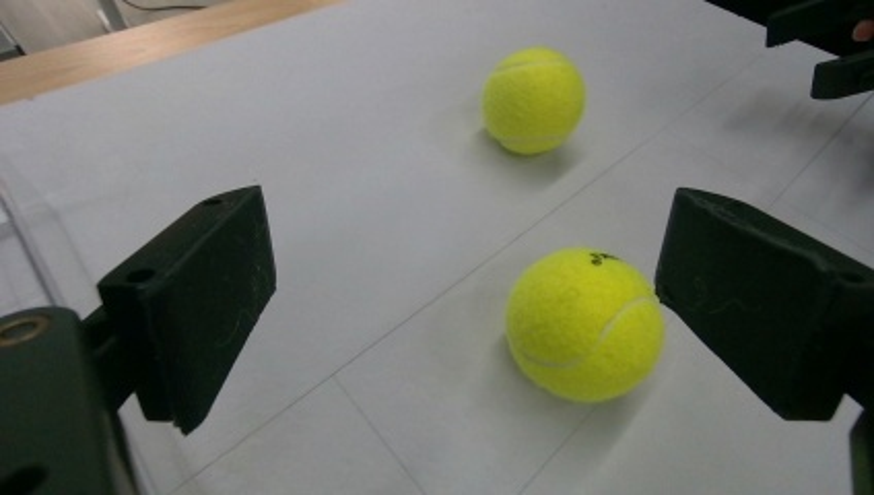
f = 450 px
Is the tennis ball near [584, 310]'s width under 1 inch?
[A] No
[B] Yes
-> [A] No
How far away from the viewer does the tennis ball near [584, 310] sit?
[A] 4.1 inches
[B] 6.7 inches
[C] 10.9 inches
[D] 17.8 inches
-> [B] 6.7 inches
